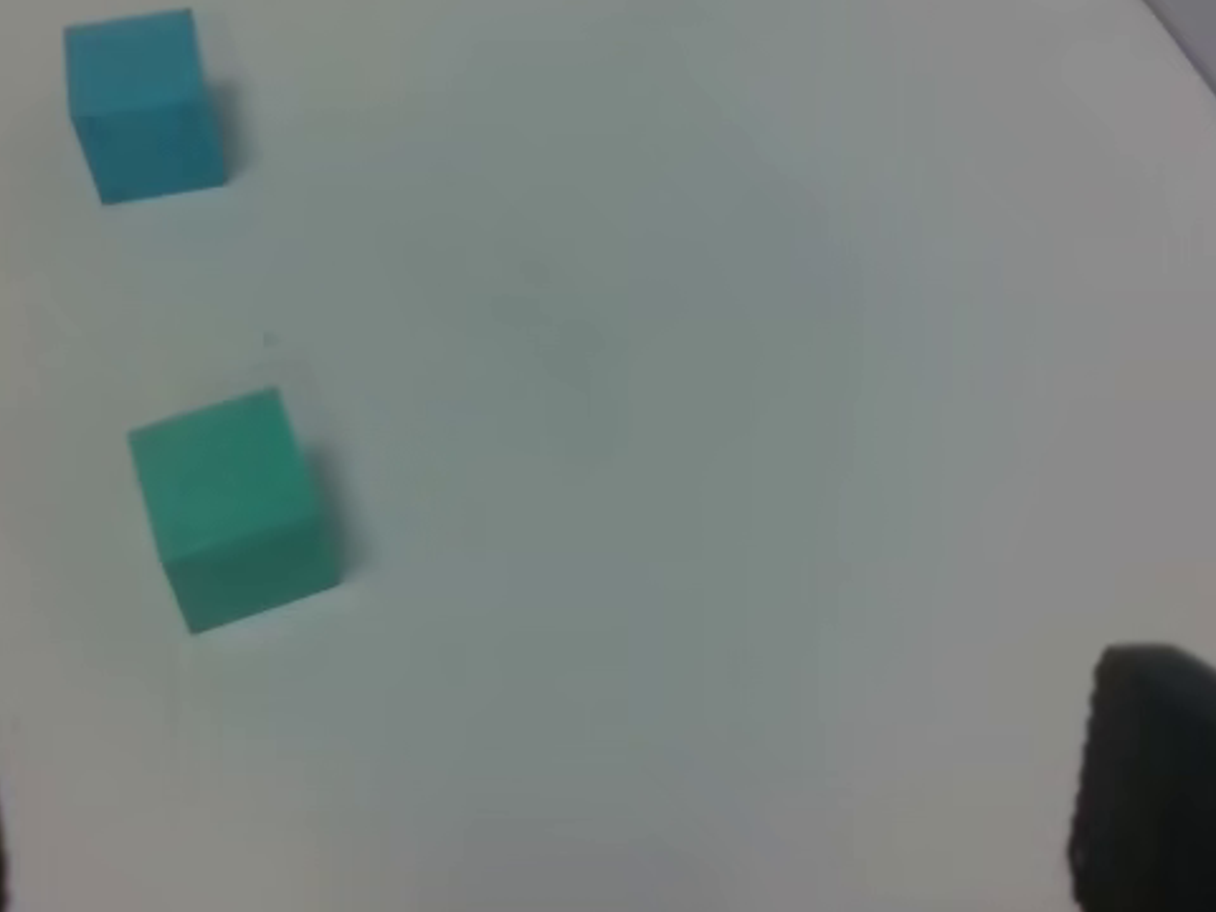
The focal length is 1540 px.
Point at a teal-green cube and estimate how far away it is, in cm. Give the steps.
Pixel: (234, 507)
Opposite edges: (207, 409), (270, 607)
Span in the image = √((270 − 207)² + (607 − 409)²) = 208 px
Physical span ≈ 5.0 cm
Distance = focal length × physical span ÷ span in the image = 1540 × 5.0 ÷ 208 = 37.0 cm
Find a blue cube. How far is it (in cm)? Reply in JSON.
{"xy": [143, 102], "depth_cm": 43.2}
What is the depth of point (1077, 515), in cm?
39.1
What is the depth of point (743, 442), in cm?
40.6
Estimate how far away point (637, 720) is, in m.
0.358
